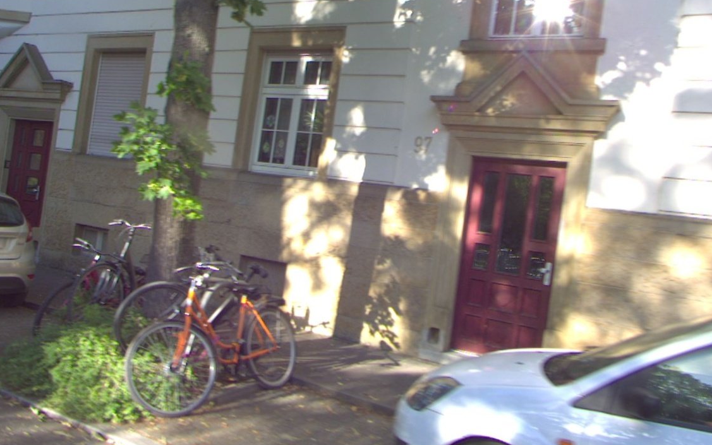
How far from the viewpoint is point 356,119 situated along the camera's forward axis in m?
8.03

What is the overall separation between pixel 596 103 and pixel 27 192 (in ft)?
32.9

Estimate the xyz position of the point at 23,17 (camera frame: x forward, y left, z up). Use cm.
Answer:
(1124, 608, 360)

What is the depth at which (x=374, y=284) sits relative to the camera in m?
7.69

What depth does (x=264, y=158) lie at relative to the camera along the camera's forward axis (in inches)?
383

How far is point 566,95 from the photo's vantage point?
6.63 metres

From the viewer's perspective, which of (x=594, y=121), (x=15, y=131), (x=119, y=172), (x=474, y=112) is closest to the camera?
(x=594, y=121)

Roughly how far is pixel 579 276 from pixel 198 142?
413cm

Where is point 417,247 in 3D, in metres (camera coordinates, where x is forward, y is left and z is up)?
(7.45, -0.73, -0.29)

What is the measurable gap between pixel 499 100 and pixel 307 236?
2.92 meters

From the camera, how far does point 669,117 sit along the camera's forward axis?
6.44 metres

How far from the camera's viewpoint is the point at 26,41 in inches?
443

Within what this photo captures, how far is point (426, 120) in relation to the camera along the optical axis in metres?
7.62

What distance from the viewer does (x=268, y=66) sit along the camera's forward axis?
9.03 m

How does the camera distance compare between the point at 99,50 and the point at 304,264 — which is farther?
the point at 99,50

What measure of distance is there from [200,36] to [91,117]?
19.7 feet

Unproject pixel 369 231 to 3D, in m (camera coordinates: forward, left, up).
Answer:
(7.76, -0.17, -0.11)

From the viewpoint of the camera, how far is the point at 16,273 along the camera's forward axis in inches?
276

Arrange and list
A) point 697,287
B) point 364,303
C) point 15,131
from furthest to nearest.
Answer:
point 15,131
point 364,303
point 697,287

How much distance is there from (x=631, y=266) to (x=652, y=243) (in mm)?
293

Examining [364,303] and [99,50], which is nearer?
[364,303]

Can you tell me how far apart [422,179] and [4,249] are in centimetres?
485
